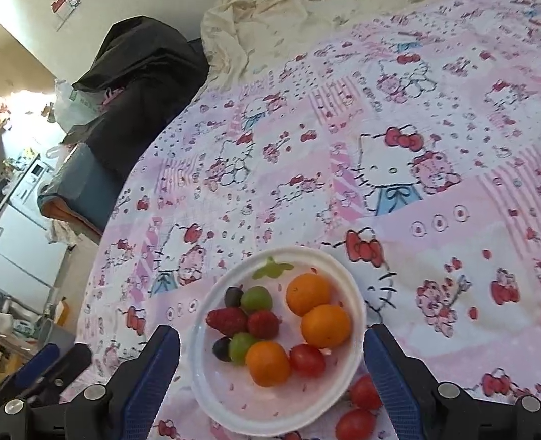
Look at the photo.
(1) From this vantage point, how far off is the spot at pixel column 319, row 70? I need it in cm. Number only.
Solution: 58.4
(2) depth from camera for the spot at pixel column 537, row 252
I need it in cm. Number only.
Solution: 18.2
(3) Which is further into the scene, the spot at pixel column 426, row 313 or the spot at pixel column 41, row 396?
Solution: spot at pixel column 426, row 313
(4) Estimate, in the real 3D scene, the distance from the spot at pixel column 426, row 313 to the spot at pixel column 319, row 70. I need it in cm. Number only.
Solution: 52.8
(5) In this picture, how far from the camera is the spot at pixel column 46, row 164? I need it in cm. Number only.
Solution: 243.1
